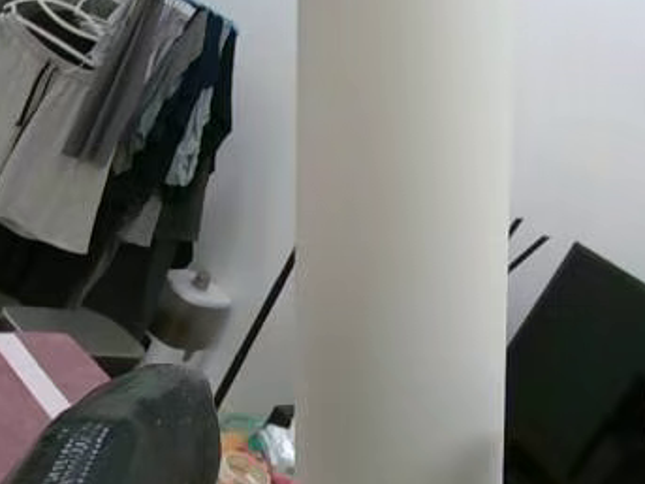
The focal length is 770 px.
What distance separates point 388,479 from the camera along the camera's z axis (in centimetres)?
10.0

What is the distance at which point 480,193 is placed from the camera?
10.6 centimetres

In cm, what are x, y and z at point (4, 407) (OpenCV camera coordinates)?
(-20.4, 10.7, 50.0)

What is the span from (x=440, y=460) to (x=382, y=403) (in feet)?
0.036

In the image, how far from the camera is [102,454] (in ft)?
0.225

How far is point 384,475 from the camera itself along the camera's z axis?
10.0 centimetres

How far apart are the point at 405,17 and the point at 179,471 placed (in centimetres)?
6.2

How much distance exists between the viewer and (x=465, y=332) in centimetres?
9.8

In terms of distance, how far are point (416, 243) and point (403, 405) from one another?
0.071 ft

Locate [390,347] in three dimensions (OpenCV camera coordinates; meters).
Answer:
(0.009, 0.014, 0.101)

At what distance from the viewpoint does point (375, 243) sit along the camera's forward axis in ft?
0.334

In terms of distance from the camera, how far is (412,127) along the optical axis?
0.340 ft

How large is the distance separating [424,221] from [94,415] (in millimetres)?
51

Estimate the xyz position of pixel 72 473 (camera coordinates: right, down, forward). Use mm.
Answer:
(-21, 20, 65)

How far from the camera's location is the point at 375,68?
0.340 ft

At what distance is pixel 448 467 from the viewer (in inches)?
3.90
